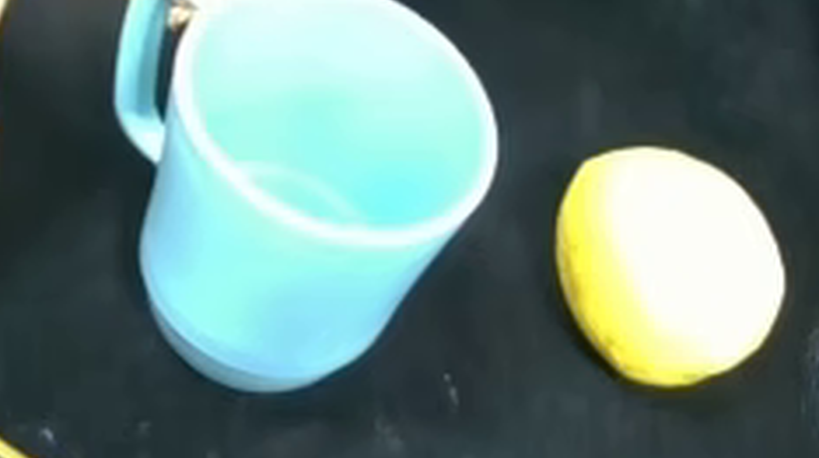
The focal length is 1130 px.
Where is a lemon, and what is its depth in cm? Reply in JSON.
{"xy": [673, 270], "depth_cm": 34.0}
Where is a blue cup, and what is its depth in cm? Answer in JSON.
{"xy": [323, 141], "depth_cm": 32.1}
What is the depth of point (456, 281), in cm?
37.3
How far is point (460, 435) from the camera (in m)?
0.34
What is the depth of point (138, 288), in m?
0.34
